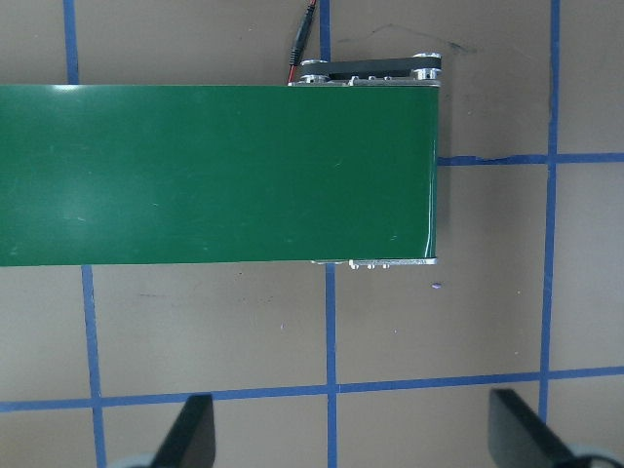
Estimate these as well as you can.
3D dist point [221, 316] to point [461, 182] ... 28.6 cm
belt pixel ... [214, 175]
